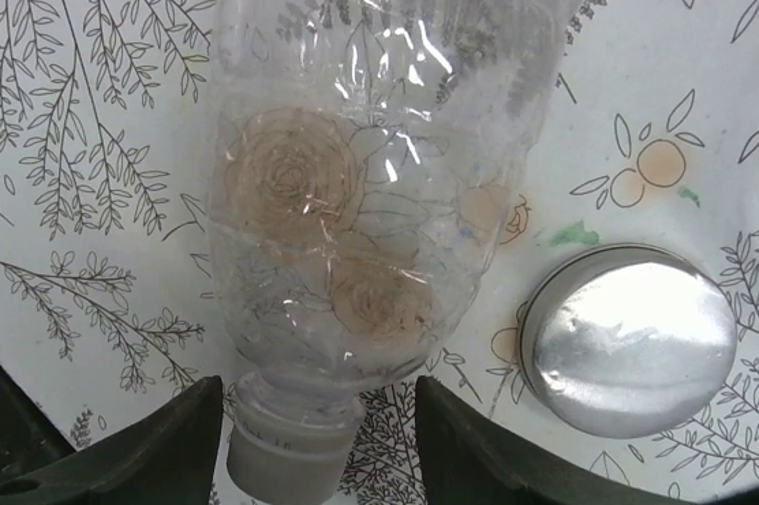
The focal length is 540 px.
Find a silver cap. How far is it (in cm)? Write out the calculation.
Pixel: (629, 335)
Edge pixels: (555, 413), (698, 270)
Size in the image = sqrt((698 - 555)^2 + (413 - 270)^2) = 202 px
True size: about 5.1 cm
Distance = focal length * true size / size in the image = 540 * 5.1 / 202 = 13.6 cm
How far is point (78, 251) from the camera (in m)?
0.162
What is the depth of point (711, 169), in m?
0.137
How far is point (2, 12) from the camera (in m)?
0.144
